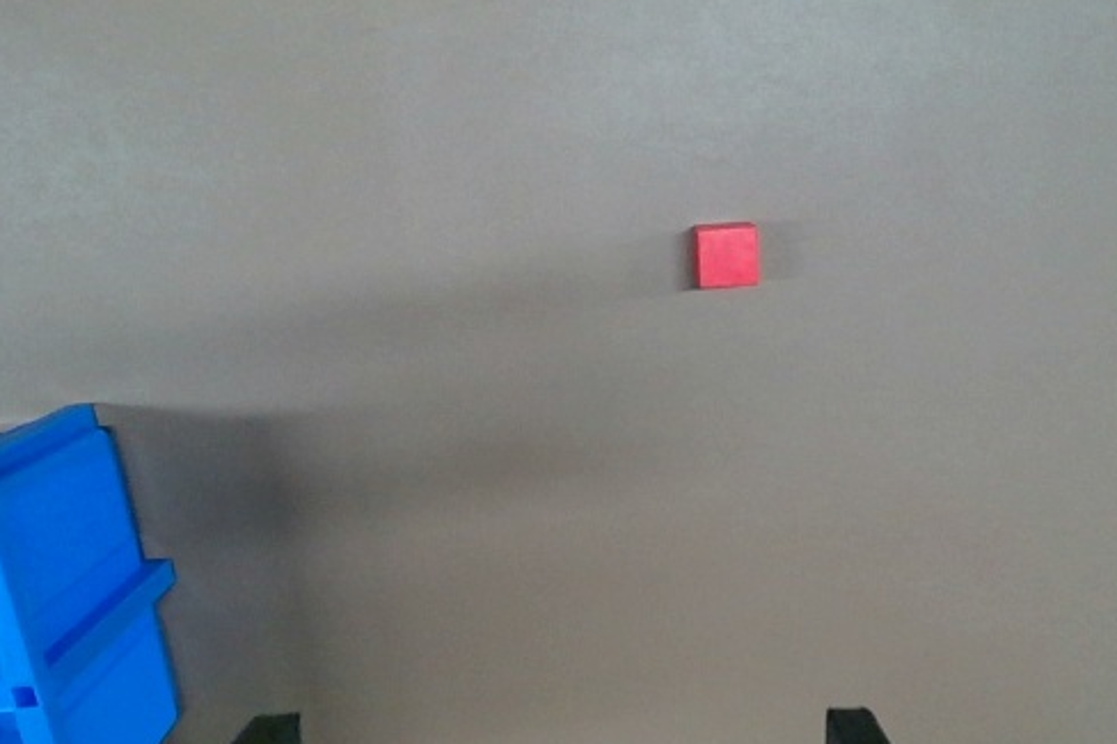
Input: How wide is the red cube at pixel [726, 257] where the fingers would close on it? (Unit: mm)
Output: Approximately 39 mm
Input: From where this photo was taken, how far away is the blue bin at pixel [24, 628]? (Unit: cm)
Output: Approximately 45.9 cm
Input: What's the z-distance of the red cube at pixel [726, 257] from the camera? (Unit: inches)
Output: Approximately 20.6 in
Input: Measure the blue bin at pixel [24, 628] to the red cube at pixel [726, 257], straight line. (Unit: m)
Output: Approximately 0.431 m
